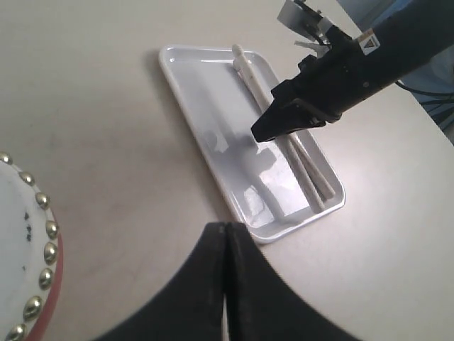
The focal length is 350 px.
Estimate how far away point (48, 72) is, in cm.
33.7
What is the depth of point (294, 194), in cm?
43.3
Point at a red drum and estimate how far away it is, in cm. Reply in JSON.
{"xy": [30, 239], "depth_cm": 15.7}
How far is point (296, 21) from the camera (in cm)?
33.9
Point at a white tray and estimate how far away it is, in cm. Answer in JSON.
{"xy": [254, 177], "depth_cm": 41.2}
